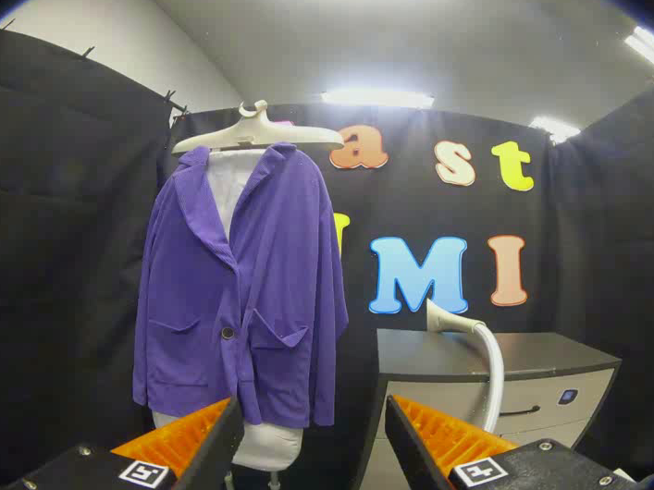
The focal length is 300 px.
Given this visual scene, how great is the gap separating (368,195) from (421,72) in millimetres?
2230

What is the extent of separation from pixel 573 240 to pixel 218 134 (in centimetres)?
129.3

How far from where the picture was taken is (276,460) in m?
0.395

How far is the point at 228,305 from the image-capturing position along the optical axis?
0.453 meters

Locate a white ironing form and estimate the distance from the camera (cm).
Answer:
(267, 447), 39.7 cm

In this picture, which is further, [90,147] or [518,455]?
[90,147]

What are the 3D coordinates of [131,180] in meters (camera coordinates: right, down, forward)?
(-0.763, -0.314, 0.999)

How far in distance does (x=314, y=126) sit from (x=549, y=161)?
1.067 metres

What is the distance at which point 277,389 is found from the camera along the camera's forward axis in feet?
1.392

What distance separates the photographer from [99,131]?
807 mm

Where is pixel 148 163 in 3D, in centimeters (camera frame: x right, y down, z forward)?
(-75.3, -42.3, 109.6)

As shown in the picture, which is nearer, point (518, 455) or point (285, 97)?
point (518, 455)

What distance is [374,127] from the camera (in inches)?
45.16

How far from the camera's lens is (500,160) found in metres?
1.085

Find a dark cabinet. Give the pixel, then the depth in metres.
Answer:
(526,356), 0.437 metres

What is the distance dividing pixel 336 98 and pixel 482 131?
7.050 ft

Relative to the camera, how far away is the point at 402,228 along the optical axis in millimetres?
1040

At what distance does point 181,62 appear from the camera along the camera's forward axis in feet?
5.674

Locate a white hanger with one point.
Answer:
(258, 134)

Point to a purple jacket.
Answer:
(240, 289)

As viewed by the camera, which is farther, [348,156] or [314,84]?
[314,84]

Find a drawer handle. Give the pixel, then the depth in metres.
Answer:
(519, 410), 0.350 metres
